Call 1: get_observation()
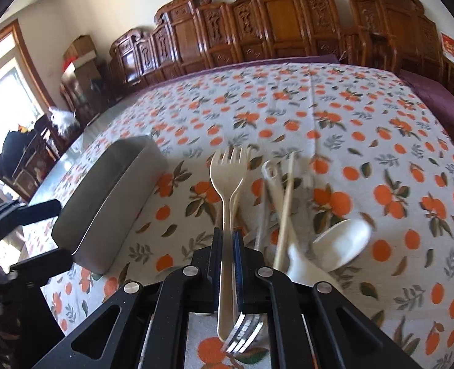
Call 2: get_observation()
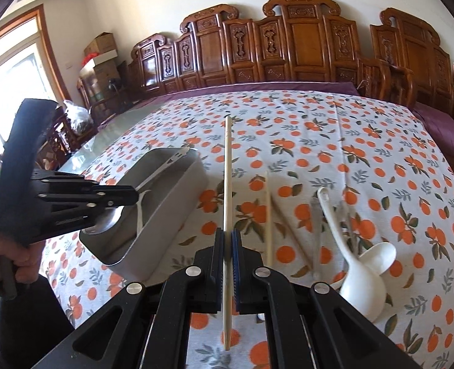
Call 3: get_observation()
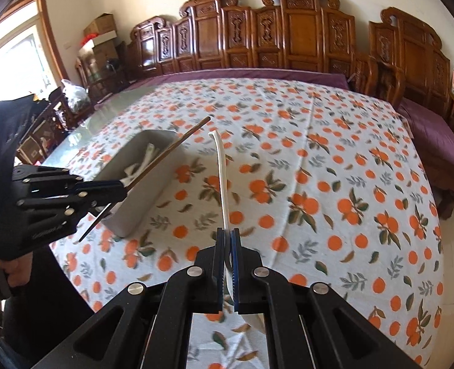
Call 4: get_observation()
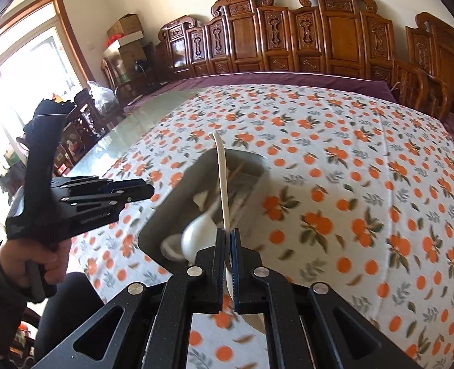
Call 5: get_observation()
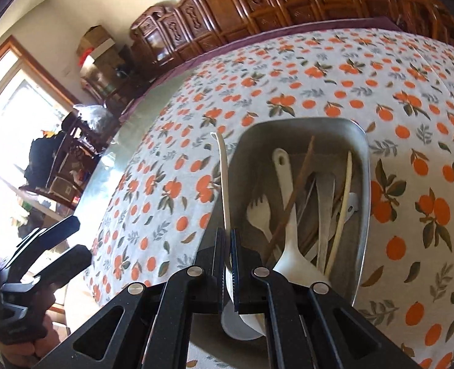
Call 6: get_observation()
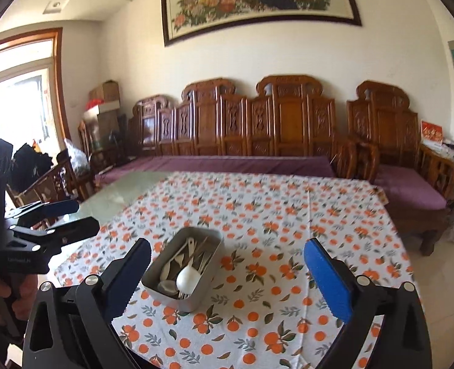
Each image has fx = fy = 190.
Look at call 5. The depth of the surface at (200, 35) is 1.069 m.
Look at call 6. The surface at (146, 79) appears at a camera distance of 1.708 m.
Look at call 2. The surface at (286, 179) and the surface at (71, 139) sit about 1.776 m from each other.
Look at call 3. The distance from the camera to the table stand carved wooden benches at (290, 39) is 0.919 m.
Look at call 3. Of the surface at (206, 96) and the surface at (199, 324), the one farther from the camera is the surface at (206, 96).
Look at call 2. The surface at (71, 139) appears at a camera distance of 1.214 m.
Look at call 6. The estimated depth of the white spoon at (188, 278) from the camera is 0.340 m.
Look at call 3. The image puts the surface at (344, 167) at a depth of 0.285 m.
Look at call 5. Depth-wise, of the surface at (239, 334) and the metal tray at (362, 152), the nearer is the surface at (239, 334).
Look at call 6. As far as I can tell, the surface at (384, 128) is 1.030 m from the camera.
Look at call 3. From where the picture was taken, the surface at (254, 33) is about 0.993 m away.
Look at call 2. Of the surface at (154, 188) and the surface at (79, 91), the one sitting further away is the surface at (79, 91).
